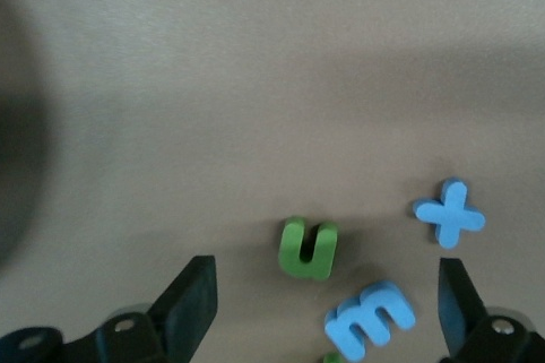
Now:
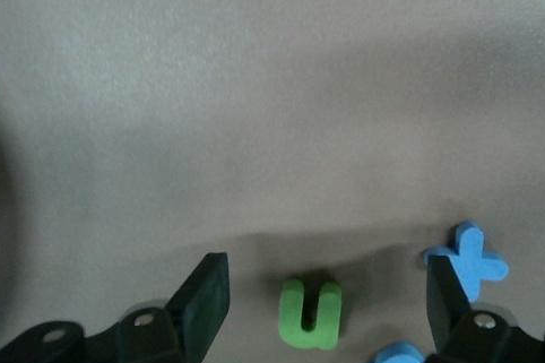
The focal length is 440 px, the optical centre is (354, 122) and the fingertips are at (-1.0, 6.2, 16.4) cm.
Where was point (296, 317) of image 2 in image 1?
[295, 250]
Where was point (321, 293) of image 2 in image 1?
[320, 230]
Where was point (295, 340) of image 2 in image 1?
[293, 270]
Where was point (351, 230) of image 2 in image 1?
[348, 186]
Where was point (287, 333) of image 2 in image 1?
[286, 263]
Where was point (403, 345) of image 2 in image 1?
[387, 283]
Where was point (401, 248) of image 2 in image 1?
[393, 198]
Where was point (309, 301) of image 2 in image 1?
[308, 236]
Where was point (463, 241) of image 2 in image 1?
[448, 193]
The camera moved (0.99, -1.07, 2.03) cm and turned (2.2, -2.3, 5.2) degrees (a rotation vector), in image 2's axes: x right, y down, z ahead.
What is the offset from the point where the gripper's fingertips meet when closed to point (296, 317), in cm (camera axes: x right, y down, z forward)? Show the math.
Same point in image 1: (295, 250)
Lens distortion: small
Without the rotation = (295, 250) rotated by (-2.2, 2.3, -5.2) degrees = (325, 272)
Shift in y = 272 - 317 = -45 px
Pixels from centre = 272 - 122 = 150 px
Depth = (focal length * move down - pixels from centre * move ahead) / shift = (440 * (-1.07) - 150 * 2.03) / (-45) = (-470.8 - 304.5) / (-45) = -775.3 / (-45) = 17.2 cm
Right of the camera = (x - centre x) * depth / focal length = (296 - 354) * 17.2 / 440 = -2.3 cm
Down from the camera = (y - centre y) * depth / focal length = (317 - 122) * 17.2 / 440 = 7.6 cm
From the fingertips = (right, down, depth) - fingertips = (-2.3, 7.6, 17.2) - (-1.0, 6.2, 16.4) = (-1.3, 1.4, 0.8) cm
Is that point where the fingertips would close? maybe
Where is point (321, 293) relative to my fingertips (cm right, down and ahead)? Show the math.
Same point in image 1: (320, 230)
Lens distortion: small
Without the rotation = (320, 230) rotated by (-2.2, 2.3, -5.2) degrees = (348, 250)
Shift in y = 250 - 293 = -43 px
Pixels from centre = 250 - 122 = 128 px
Depth = (focal length * move down - pixels from centre * move ahead) / shift = (440 * (-1.07) - 128 * 2.03) / (-43) = (-470.8 - 259.84) / (-43) = -730.64 / (-43) = 17.0 cm
Right of the camera = (x - centre x) * depth / focal length = (321 - 354) * 17.0 / 440 = -1.3 cm
Down from the camera = (y - centre y) * depth / focal length = (293 - 122) * 17.0 / 440 = 6.6 cm
From the fingertips = (right, down, depth) - fingertips = (-1.3, 6.6, 17.0) - (-1.0, 6.2, 16.4) = (-0.3, 0.4, 0.6) cm
Is that point where the fingertips would close? maybe
